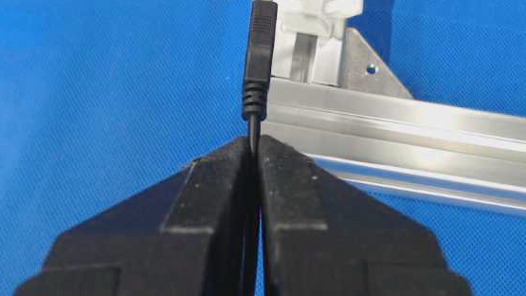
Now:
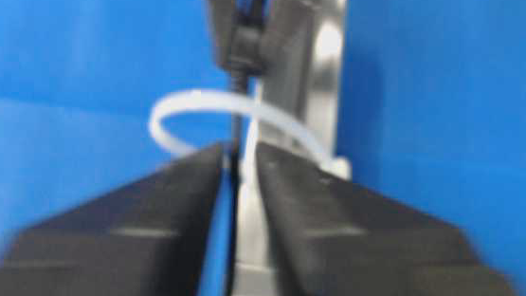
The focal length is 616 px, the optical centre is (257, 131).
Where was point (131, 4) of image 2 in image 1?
out of view
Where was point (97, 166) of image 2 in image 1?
[152, 13]
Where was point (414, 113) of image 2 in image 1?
out of view
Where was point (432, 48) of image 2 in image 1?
out of view
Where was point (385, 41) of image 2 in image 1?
out of view
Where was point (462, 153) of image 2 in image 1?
[464, 5]
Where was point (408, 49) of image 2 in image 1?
out of view
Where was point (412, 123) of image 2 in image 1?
out of view
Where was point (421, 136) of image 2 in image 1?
out of view
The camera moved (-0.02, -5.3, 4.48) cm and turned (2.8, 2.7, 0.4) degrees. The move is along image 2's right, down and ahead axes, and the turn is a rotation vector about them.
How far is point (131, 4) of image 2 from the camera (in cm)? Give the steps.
Same point in image 1: out of view, so can't triangulate
Depth ~ 27.0 cm
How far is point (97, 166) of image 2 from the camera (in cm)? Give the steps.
Same point in image 1: (152, 13)
Lens distortion: small
Corrected for the turn = (152, 13) rotated by (-2.8, -2.7, -0.4) degrees = (122, 44)
Disparity in y = 44 - 166 = -122 px
Pixels from centre = 44 - 131 = -87 px
Depth = (focal length * move down - pixels from centre * move ahead) / disparity = (616 * (-5.3) - (-87) * 4.48) / (-122) = (-3264.8 - (-389.76)) / (-122) = -2875.04 / (-122) = 23.6 cm
